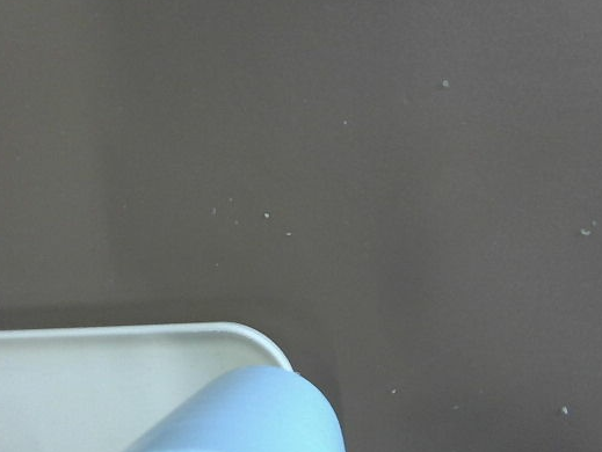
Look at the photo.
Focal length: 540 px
[request] Now find how far the spot at pixel x=503, y=44 is from the spot at pixel x=211, y=439. (Unit: centimetres)
[reply] 18.7 cm
[request] What's the camera depth reading for the spot at pixel x=172, y=30? (Unit: centimetres)
[reply] 24.3 cm
[request] Range to the spot at pixel x=306, y=116? (Unit: centimetres)
[reply] 23.7 cm
[request] The spot at pixel x=132, y=447 — depth? (Unit: centimetres)
[reply] 14.7 cm
[request] How far are the spot at pixel x=101, y=84 and the spot at pixel x=172, y=30 from each other? (Unit: centimetres)
[reply] 4.2 cm
[request] State how much farther from the camera the spot at pixel x=503, y=44 is than the spot at pixel x=211, y=439. (Unit: centimetres)
[reply] 8.6 cm
[request] The spot at pixel x=132, y=447 from the spot at pixel x=306, y=116, distance? (Unit: centimetres)
[reply] 14.9 cm
[request] Find the distance between the spot at pixel x=581, y=35 and the camera. (Unit: centimetres)
[reply] 21.4 cm
